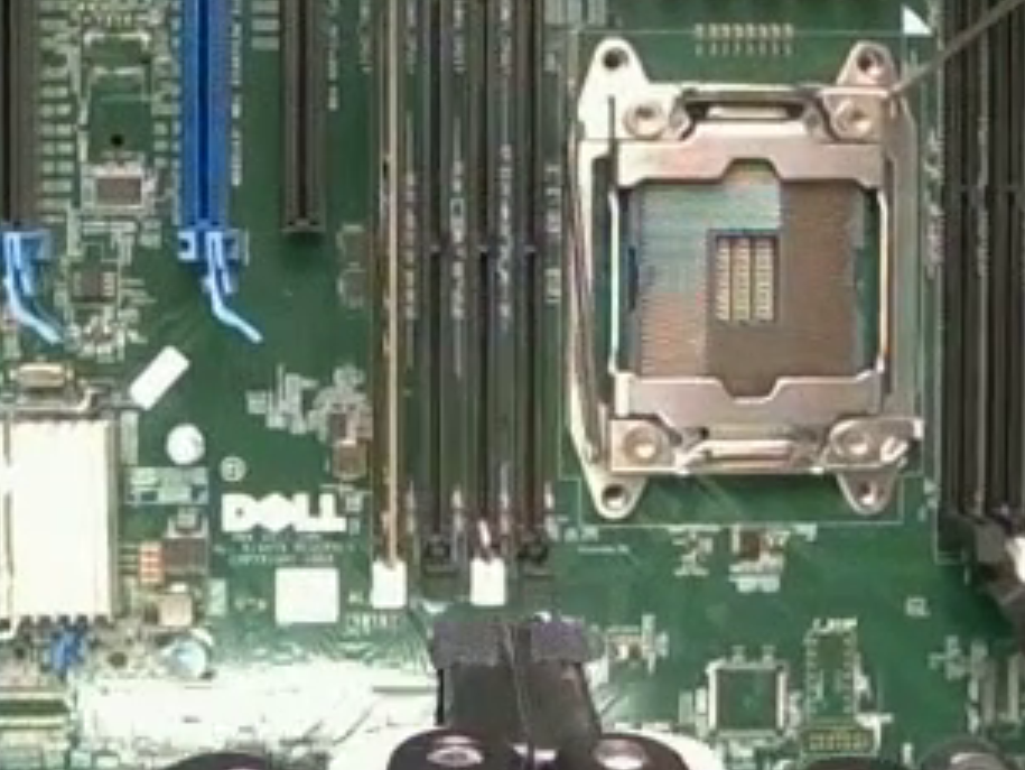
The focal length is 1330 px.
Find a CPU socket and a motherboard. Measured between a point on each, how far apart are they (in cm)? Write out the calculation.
CPU socket: pixel (744, 220), depth ≈ 28.8 cm
Motherboard: pixel (452, 213), depth ≈ 28.7 cm
Difference across the image ≈ 6.4 cm
Depth difference = 28.8 - 28.7 = 0.1 cm
Total distance = √(difference across the image² + depth difference²) = √(6.4² + 0.1²) = 6.4 cm
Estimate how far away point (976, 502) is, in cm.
29.0
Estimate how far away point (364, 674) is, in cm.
28.9
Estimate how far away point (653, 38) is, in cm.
29.0
